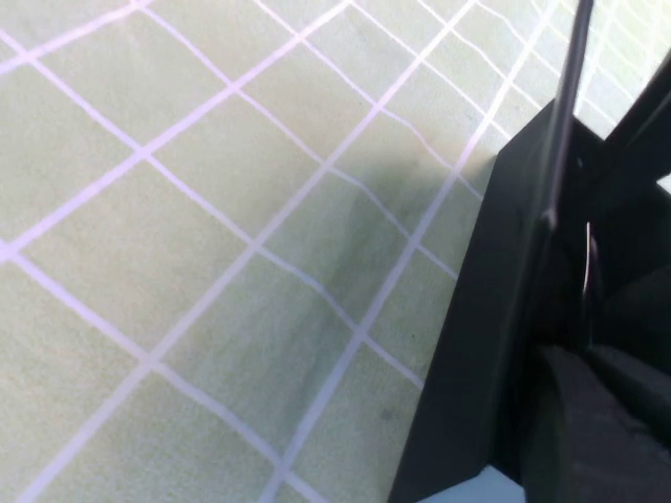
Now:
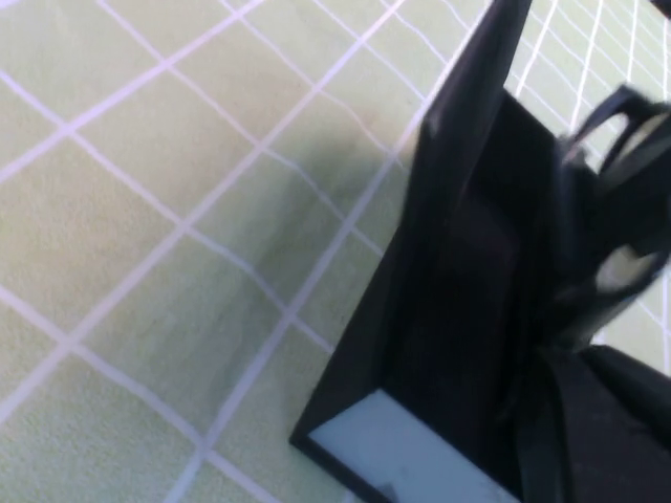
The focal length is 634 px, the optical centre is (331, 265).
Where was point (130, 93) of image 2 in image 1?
[200, 116]
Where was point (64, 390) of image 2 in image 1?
[146, 409]
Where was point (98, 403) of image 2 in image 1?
[178, 422]
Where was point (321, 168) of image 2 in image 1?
[385, 185]
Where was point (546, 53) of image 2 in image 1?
[605, 65]
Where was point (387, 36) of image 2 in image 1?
[445, 53]
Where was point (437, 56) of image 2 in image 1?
[496, 71]
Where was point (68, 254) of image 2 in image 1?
[147, 274]
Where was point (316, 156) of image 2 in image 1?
[380, 174]
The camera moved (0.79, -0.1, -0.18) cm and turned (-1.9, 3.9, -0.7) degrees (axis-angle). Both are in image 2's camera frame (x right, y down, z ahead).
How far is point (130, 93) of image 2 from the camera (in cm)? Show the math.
In image 1: (200, 116)
Lens distortion: small
Corrected for the turn = (200, 116) rotated by (1.9, -3.9, 0.7) degrees = (155, 89)
Disparity in x = 155 − 130 = 25 px
Pixels from centre = 155 − 331 = -176 px
Depth = (focal length × move right − pixels from centre × move ahead) ÷ disparity = (634 × 0.79 − (-176) × (-0.18)) ÷ 25 = (500.86 − 31.68) ÷ 25 = 469.18 ÷ 25 = 18.8 cm
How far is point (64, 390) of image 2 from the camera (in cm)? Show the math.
In image 1: (146, 409)
Lens distortion: small
Corrected for the turn = (146, 409) rotated by (1.9, -3.9, 0.7) degrees = (98, 387)
Disparity in x = 98 − 64 = 34 px
Pixels from centre = 98 − 331 = -233 px
Depth = (focal length × move right − pixels from centre × move ahead) ÷ disparity = (634 × 0.79 − (-233) × (-0.18)) ÷ 34 = (500.86 − 41.94) ÷ 34 = 458.92 ÷ 34 = 13.5 cm
